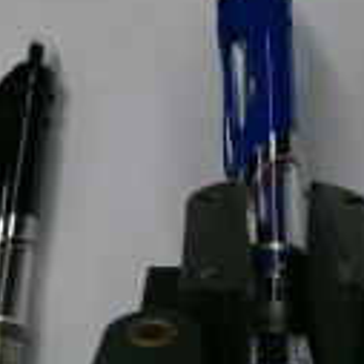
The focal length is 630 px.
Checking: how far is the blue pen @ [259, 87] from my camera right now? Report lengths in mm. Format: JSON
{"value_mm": 109}
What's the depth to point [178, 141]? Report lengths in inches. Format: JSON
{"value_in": 6.1}
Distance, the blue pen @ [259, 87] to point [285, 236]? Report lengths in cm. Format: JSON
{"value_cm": 2.9}
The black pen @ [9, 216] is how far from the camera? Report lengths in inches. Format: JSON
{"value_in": 5.7}
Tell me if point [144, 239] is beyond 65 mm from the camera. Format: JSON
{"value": true}
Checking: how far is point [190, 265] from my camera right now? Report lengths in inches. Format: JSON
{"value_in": 3.0}
